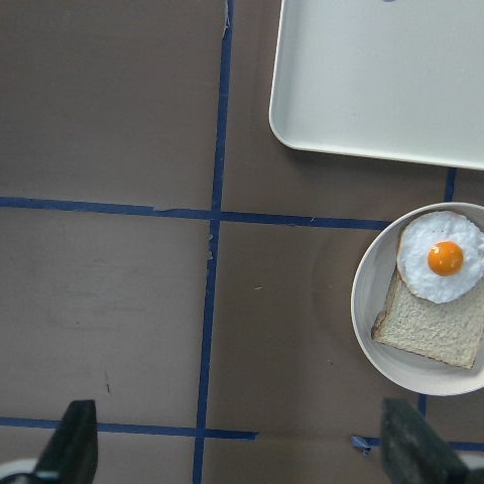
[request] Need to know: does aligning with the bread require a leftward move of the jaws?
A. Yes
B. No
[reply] B
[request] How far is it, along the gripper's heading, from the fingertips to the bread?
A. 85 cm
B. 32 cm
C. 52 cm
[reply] B
